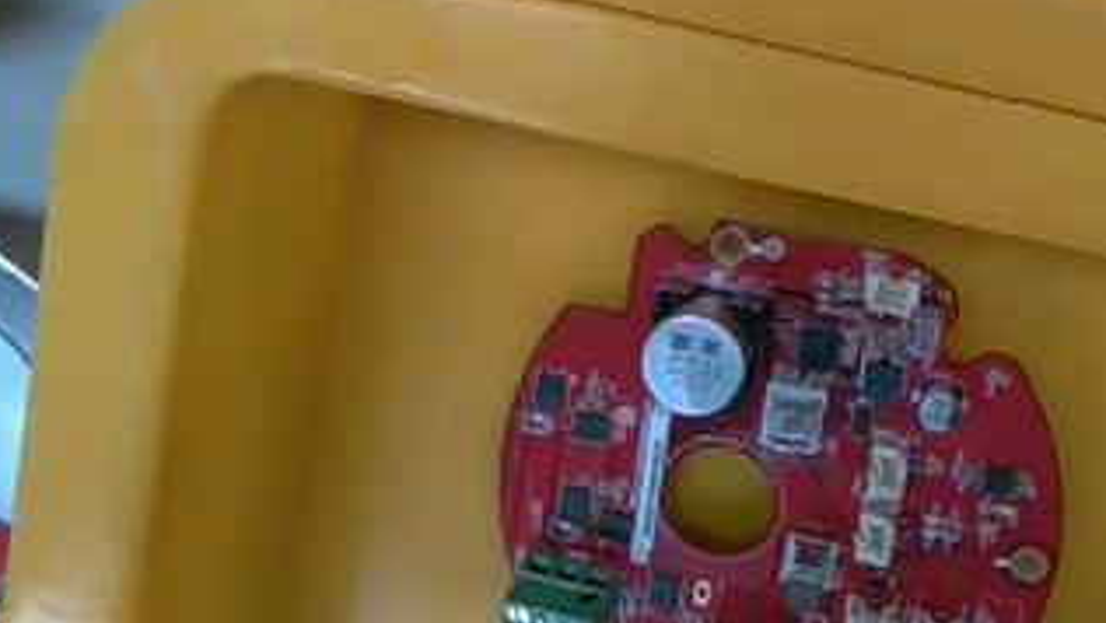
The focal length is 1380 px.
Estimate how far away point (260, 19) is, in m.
0.155
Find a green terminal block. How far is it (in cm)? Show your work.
Position in the image: (554, 603)
Opposite edges: (511, 585), (611, 618)
Span in the image = √((611 − 511)² + (618 − 585)²) = 105 px
Physical span ≈ 1.7 cm
Depth = focal length × physical span ÷ span in the image = 1380 × 1.7 ÷ 105 = 22.3 cm
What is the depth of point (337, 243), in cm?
22.5
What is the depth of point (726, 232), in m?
0.217
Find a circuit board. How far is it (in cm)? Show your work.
Position in the image: (911, 533)
Opposite edges: (511, 411), (1049, 591)
Span in the image = √((1049 − 511)² + (591 − 411)²) = 567 px
Physical span ≈ 9.1 cm
Depth = focal length × physical span ÷ span in the image = 1380 × 9.1 ÷ 567 = 22.1 cm
